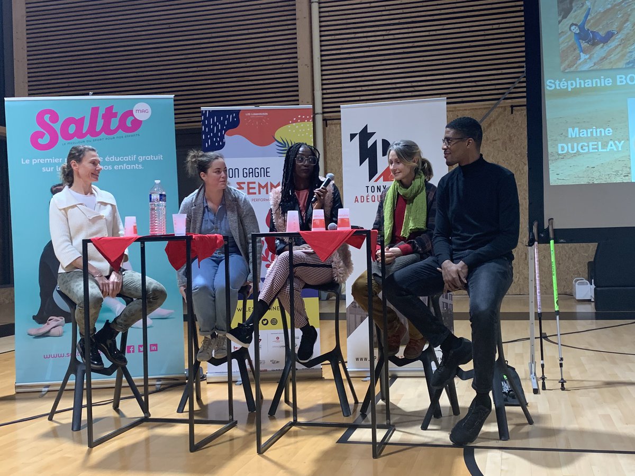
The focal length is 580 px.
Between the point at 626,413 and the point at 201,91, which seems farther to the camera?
the point at 201,91

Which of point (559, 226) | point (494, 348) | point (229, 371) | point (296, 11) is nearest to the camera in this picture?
point (494, 348)

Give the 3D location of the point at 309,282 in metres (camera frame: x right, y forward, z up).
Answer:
(-0.04, 3.19, -0.24)

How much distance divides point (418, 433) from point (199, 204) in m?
1.78

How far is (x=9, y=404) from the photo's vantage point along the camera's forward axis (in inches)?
142

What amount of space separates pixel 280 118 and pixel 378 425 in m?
2.24

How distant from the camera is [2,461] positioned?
2570mm

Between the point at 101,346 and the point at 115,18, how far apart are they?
21.5 ft

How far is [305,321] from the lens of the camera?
3.20m

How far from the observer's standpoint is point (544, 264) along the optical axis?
309 inches

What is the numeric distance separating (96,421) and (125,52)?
20.8 feet

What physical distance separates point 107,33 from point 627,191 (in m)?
7.25

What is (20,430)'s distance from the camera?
3057 millimetres

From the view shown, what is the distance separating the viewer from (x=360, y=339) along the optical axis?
4105 mm

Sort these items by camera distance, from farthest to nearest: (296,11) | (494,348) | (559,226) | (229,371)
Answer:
(296,11) > (559,226) > (229,371) > (494,348)

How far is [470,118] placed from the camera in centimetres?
297

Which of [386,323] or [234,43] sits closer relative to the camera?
[386,323]

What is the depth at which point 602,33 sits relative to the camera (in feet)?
12.0

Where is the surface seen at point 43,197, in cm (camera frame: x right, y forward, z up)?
(-186, 395, 28)

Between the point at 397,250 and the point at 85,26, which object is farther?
the point at 85,26

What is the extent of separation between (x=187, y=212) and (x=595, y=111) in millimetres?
2585

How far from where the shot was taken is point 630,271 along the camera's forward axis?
262 inches

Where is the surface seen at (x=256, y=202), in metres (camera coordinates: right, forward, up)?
(-0.43, 4.11, 0.25)
